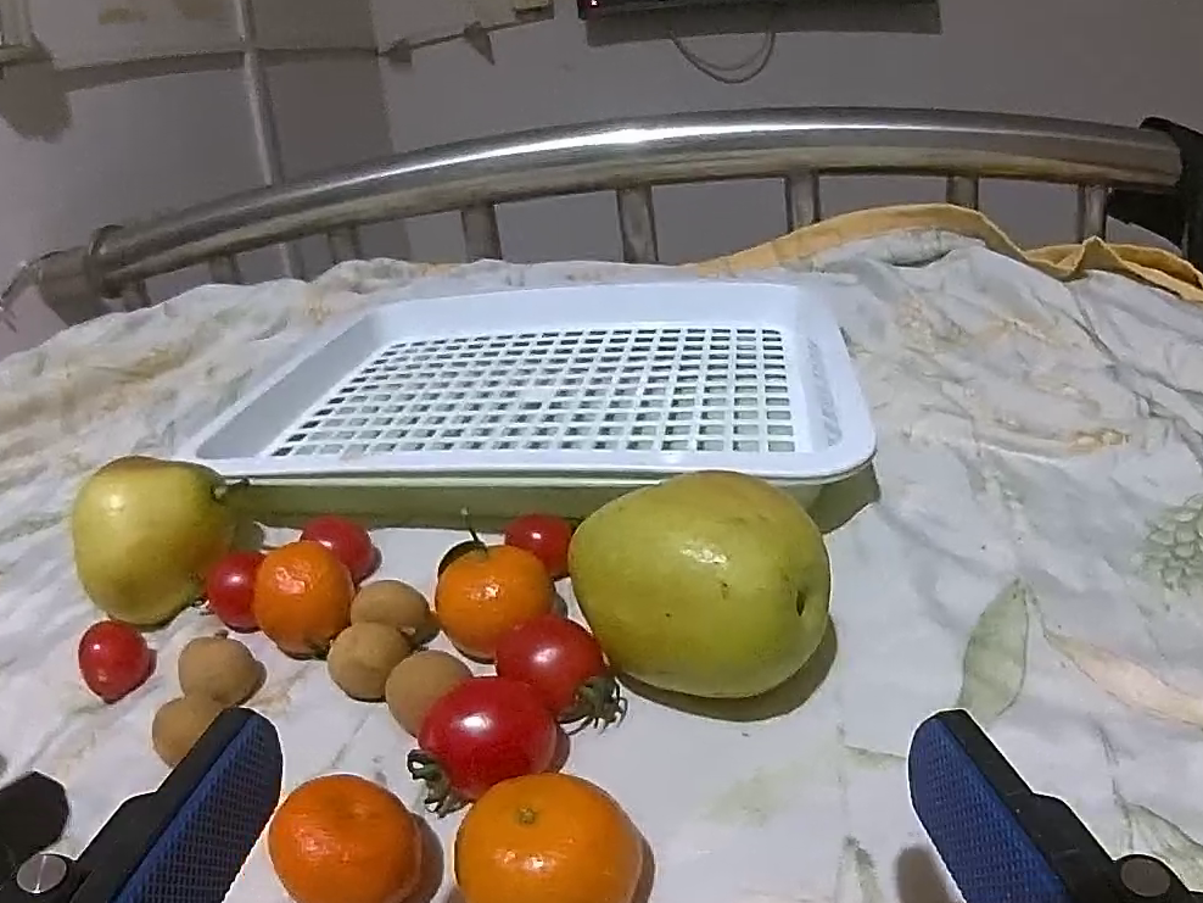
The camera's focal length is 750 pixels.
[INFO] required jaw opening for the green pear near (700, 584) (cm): 7.2
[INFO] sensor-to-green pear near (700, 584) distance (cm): 18.2
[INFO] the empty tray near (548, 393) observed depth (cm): 39.7
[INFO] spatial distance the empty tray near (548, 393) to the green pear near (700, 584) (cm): 23.4
